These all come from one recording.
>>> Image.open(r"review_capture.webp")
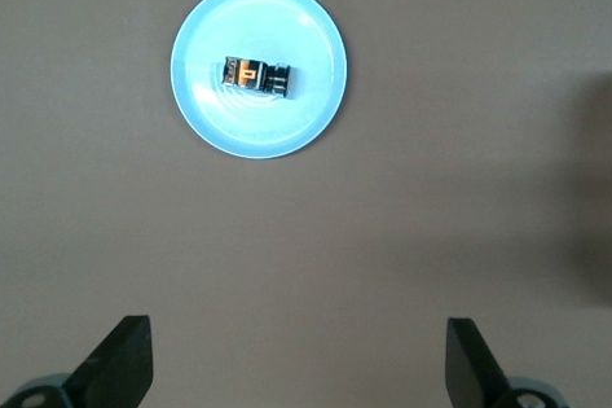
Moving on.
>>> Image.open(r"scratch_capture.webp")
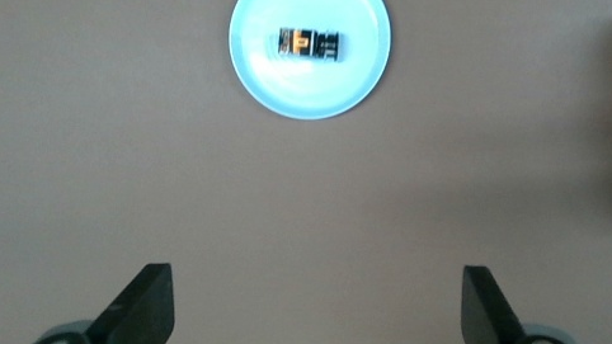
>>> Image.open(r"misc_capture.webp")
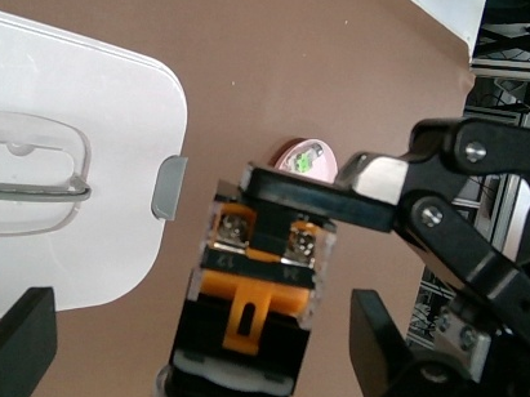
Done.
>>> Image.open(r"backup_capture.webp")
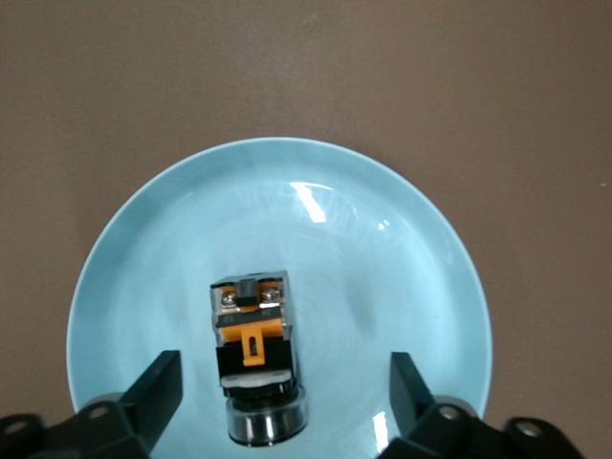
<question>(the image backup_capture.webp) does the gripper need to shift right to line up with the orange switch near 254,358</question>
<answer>Nope</answer>
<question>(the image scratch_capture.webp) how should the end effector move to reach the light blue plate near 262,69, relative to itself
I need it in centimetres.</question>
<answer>left 9.1, up 7.0, forward 42.2</answer>
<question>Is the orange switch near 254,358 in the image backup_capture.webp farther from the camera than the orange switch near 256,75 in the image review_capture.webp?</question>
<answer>Nope</answer>
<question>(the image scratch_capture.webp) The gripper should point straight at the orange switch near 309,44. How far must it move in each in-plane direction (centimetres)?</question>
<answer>left 3.3, up 9.7</answer>
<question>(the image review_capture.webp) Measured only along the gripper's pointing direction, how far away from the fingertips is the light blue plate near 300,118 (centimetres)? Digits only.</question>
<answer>38.3</answer>
